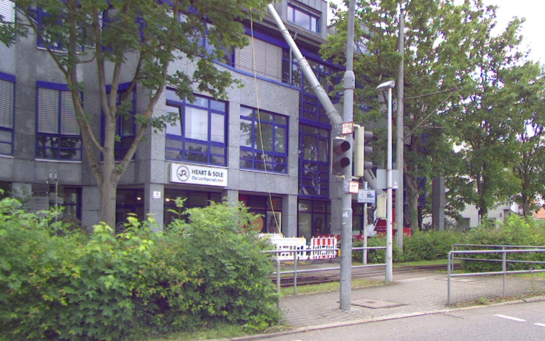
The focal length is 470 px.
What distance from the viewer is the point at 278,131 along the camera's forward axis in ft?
78.1

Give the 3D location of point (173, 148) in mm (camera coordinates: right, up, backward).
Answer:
(-3989, 814, -18843)

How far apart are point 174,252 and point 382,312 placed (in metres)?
3.86

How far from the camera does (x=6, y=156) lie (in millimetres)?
17877

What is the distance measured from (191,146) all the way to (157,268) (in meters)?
14.1

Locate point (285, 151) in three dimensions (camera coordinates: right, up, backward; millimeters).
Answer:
(634, 888, -23222)

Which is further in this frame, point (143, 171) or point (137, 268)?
point (143, 171)

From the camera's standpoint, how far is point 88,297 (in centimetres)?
510

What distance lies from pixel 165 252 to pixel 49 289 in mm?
1480

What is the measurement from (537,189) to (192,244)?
34.6 metres

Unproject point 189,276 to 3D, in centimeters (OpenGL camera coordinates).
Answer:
(-108, -132, -599)

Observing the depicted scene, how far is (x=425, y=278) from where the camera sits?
42.4 feet

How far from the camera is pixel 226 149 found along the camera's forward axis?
20.6m

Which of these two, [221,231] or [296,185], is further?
[296,185]

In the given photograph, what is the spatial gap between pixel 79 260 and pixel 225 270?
6.32 feet

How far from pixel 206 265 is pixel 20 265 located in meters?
2.31

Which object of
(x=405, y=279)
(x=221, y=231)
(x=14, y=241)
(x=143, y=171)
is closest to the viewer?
(x=14, y=241)

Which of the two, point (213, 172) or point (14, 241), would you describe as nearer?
point (14, 241)

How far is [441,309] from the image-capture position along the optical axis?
8.33m

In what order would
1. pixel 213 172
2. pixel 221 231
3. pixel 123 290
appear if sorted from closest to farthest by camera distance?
pixel 123 290 → pixel 221 231 → pixel 213 172

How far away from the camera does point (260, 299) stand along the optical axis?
652 centimetres

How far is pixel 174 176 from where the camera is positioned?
725 inches

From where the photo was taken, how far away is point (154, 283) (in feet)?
19.1
